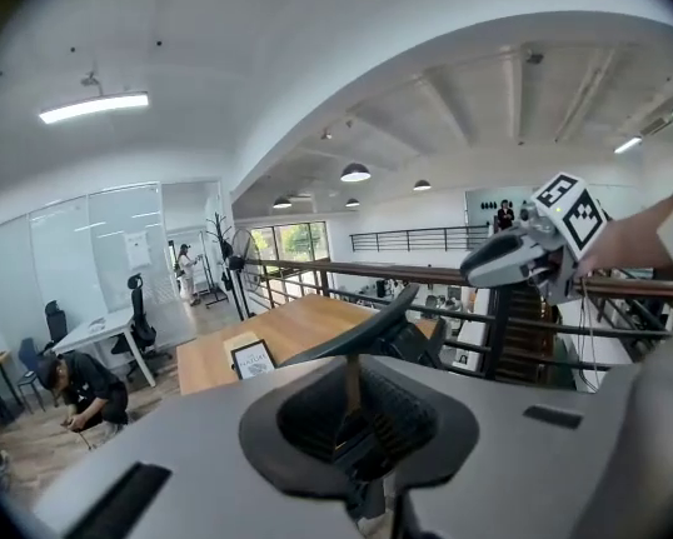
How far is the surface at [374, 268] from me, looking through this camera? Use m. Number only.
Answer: 1.180
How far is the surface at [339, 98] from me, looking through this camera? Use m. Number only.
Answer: 1.005
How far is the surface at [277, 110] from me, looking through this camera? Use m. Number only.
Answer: 1.492
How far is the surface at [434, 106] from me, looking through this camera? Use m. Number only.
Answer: 2.973
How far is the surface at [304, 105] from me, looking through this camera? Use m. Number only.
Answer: 1.195
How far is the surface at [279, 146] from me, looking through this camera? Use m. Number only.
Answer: 1.637
